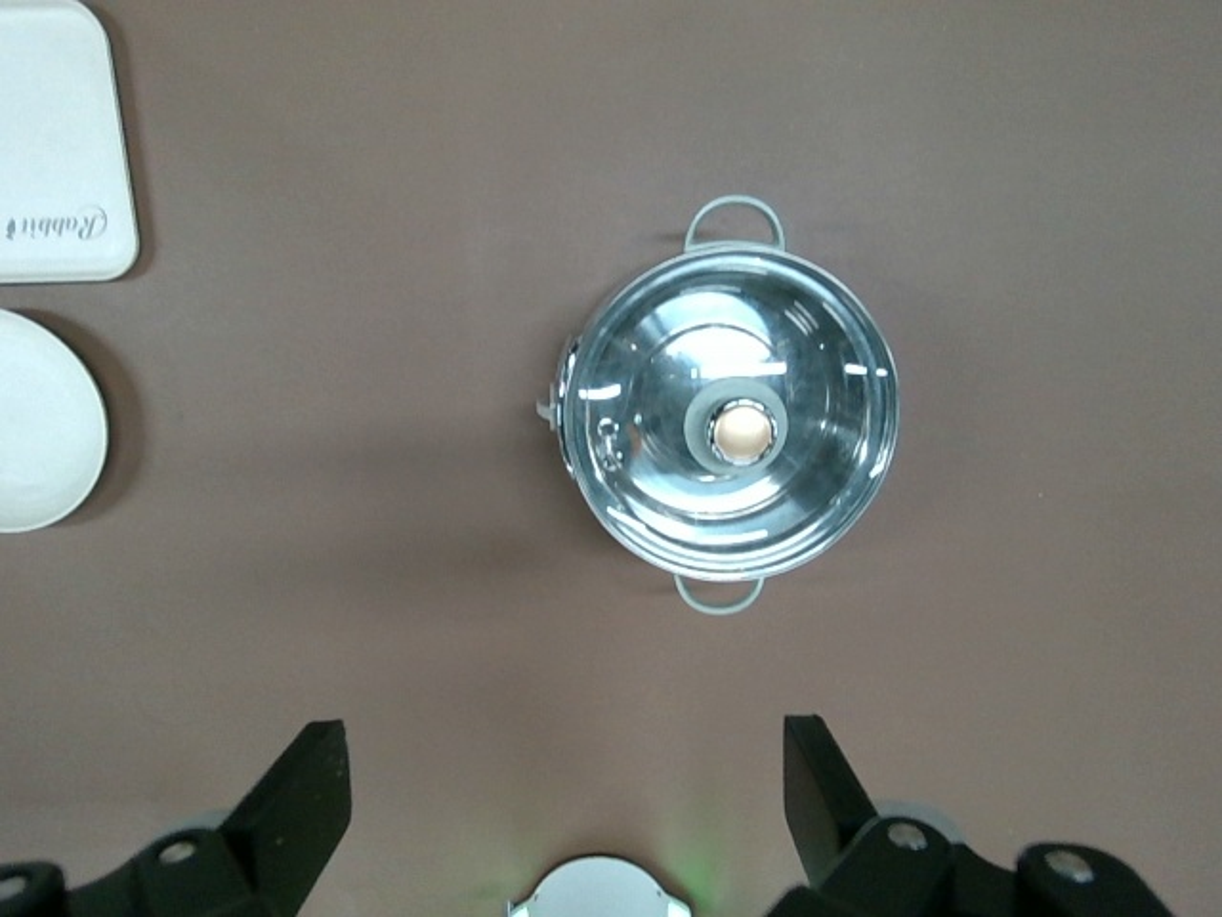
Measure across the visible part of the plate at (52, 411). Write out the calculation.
Physical size ≈ 16.9 cm
Edge pixels: (53, 335), (53, 522)
Size in pixels = 522 − 335 = 187 px
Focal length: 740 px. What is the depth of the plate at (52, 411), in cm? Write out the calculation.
Distance from the camera = focal length × physical size ÷ size in pixels = 740 × 16.9 ÷ 187 = 66.9 cm
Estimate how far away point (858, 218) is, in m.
0.631
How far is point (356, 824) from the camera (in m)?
0.743
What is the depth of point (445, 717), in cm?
72.0
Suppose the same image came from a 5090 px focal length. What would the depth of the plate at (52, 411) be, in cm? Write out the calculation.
Distance from the camera = focal length × physical size ÷ size in pixels = 5090 × 16.9 ÷ 187 = 460.0 cm
